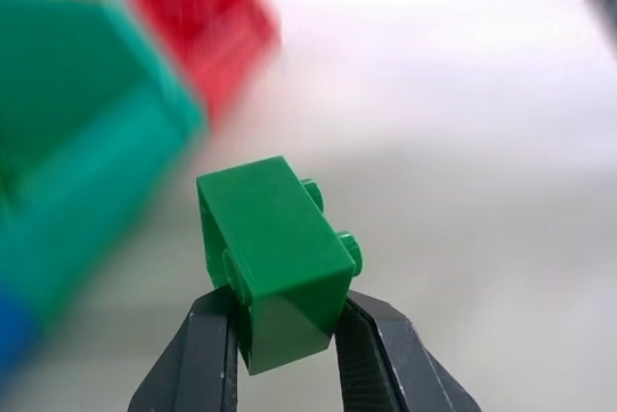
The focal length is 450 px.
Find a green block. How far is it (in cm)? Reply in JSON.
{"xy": [276, 259], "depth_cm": 8.1}
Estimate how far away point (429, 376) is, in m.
0.065
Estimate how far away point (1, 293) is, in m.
0.133
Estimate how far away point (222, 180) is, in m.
0.096
